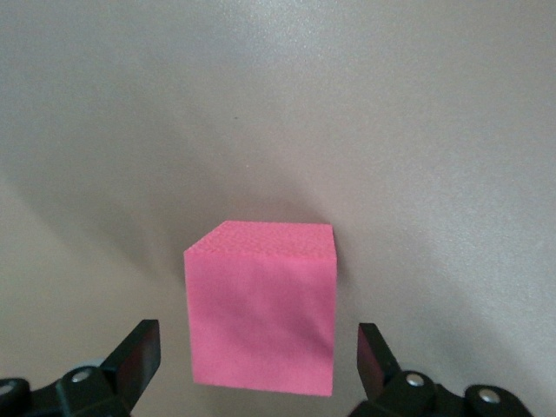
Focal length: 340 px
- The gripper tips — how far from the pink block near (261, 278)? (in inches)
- I estimate 2.0 inches.
